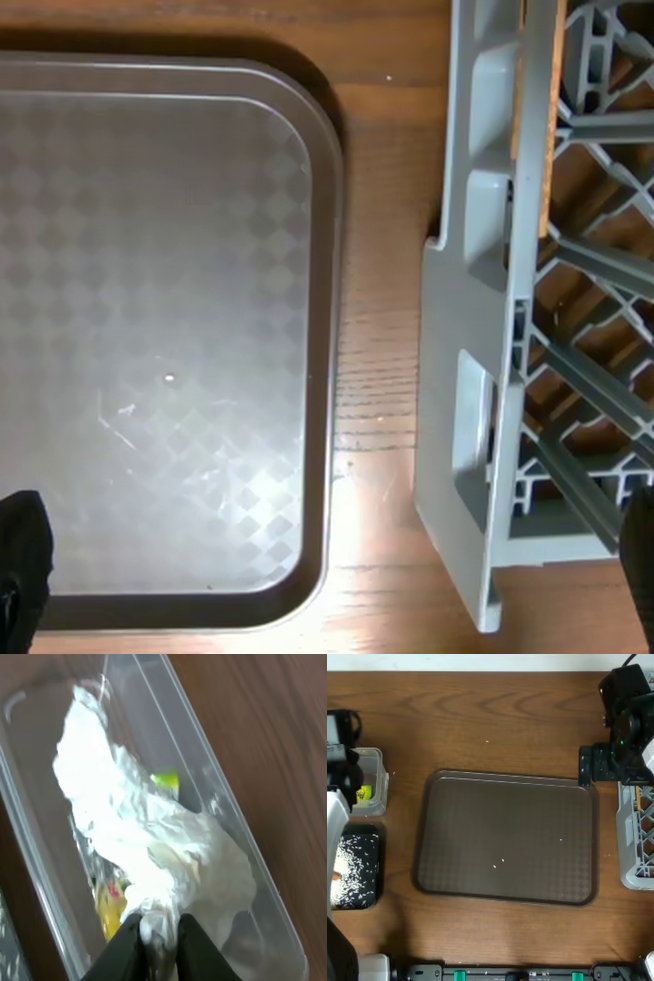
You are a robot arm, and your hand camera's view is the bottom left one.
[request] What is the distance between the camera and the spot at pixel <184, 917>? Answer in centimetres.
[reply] 8.8 centimetres from the camera.
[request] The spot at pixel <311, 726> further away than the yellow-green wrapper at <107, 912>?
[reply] Yes.
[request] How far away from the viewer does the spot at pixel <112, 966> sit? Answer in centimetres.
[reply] The camera is 6.5 centimetres from the spot at pixel <112, 966>.
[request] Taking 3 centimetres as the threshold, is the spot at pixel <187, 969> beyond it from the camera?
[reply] Yes.
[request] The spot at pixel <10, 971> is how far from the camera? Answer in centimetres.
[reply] Looks like 22.9 centimetres.
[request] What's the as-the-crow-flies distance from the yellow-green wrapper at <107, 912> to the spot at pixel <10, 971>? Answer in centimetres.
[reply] That's roughly 8.3 centimetres.
